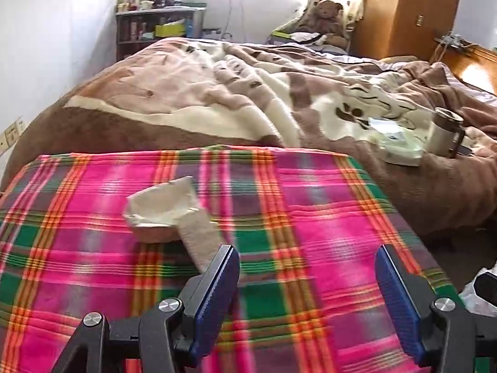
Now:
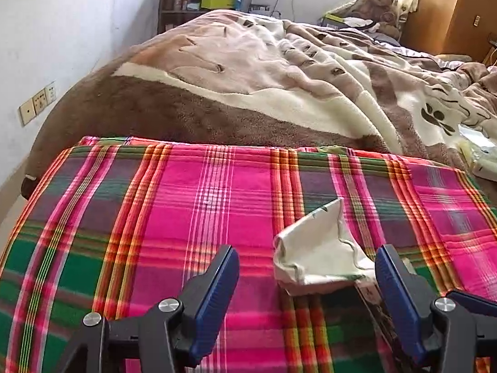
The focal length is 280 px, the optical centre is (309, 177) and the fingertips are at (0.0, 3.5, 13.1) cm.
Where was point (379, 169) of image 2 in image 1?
[245, 158]
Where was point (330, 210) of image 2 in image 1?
[177, 185]
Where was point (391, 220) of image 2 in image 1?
[241, 194]
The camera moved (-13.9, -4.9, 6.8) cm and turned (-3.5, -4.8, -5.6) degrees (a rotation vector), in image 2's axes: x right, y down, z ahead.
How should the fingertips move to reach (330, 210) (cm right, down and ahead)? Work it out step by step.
Same point in image 1: (177, 185)
Lens distortion: too large to triangulate
Depth ≈ 22.5 cm
Right of the camera = (x - centre x) · depth / focal length = (330 - 309) · 22.5 / 280 = 1.7 cm
Down from the camera = (y - centre y) · depth / focal length = (210 - 177) · 22.5 / 280 = 2.7 cm
Offset = (right, down, depth) - fingertips = (1.7, 2.7, 22.5) - (0.0, 3.5, 13.1) = (1.7, -0.8, 9.4) cm
Between the fingers? no
